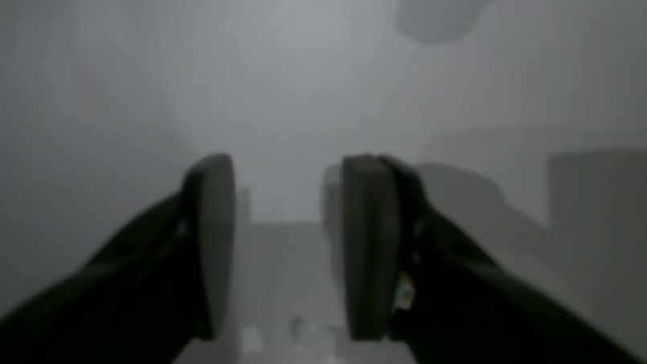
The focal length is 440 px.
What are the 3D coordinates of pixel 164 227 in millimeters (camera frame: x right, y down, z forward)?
(-32, 9, 86)

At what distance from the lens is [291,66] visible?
0.164 m

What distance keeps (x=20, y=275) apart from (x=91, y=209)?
73 millimetres

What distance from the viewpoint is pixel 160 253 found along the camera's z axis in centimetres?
8.1

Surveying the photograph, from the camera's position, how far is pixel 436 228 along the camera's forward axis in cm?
8.8

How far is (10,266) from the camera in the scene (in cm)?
22.9

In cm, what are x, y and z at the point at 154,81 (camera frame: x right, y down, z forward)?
(-7.0, -4.1, 17.8)

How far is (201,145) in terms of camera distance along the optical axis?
0.585ft

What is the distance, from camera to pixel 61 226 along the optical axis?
0.210 meters

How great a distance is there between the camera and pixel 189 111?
0.177 m

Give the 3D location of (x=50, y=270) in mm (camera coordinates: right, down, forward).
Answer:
(-145, 47, 220)

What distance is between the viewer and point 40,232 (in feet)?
0.709

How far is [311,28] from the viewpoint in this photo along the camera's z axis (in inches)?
6.33
